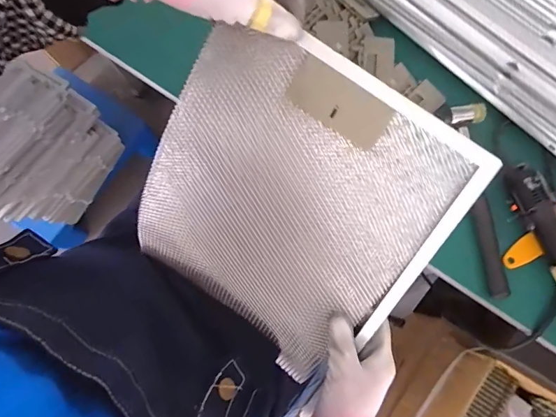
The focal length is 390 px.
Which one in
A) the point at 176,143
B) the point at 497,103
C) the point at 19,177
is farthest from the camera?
the point at 19,177

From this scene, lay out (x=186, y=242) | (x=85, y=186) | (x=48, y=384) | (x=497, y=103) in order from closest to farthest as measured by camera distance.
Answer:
(x=48, y=384)
(x=186, y=242)
(x=497, y=103)
(x=85, y=186)

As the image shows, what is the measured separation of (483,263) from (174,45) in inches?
19.92

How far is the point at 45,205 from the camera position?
943 millimetres

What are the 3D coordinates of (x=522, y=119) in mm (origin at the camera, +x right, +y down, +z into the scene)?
(313, -114, 478)

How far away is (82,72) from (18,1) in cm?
137.1

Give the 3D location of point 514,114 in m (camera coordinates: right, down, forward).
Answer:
(0.303, -0.121, 0.479)

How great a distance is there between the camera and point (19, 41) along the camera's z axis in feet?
1.054

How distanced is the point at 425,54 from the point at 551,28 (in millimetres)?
150

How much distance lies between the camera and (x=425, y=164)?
0.311m

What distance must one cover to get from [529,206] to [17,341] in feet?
1.633

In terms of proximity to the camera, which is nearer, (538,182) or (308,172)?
(308,172)

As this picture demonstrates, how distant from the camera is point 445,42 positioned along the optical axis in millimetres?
510

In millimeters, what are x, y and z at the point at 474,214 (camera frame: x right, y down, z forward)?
(253, 8, 485)

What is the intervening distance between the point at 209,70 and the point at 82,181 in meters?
0.798

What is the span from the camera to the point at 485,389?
0.591 meters

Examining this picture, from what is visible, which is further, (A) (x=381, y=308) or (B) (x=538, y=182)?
(B) (x=538, y=182)

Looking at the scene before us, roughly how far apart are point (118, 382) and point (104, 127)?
84.2 centimetres

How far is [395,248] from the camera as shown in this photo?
0.339 metres

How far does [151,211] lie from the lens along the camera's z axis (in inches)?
16.55

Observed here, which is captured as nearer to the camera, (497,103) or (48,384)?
(48,384)

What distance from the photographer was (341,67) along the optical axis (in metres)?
0.317

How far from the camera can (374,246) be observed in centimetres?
34.6
